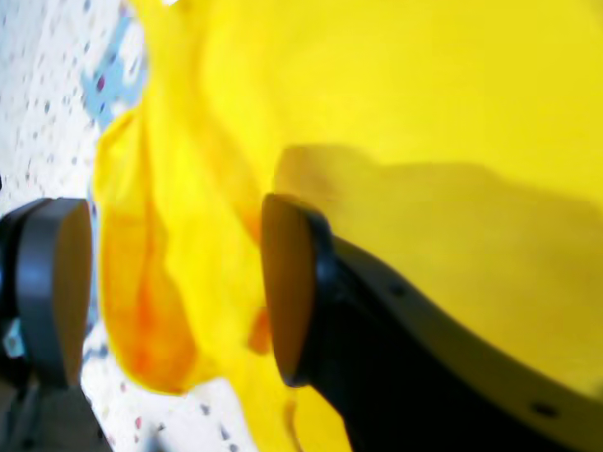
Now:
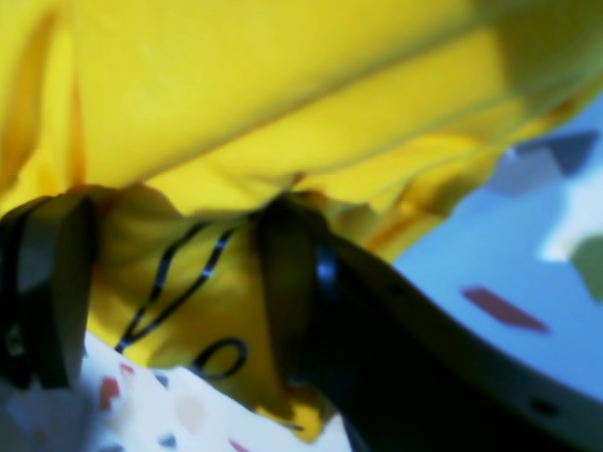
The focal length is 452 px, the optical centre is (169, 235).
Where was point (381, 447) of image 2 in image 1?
on the gripper
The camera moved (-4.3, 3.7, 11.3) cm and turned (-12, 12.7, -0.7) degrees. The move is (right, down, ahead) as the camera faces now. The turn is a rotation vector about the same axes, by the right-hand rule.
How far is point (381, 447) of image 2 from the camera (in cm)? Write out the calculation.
Same point in image 1: it moves with the camera, so can't triangulate
Depth by eye ≈ 7.1 cm
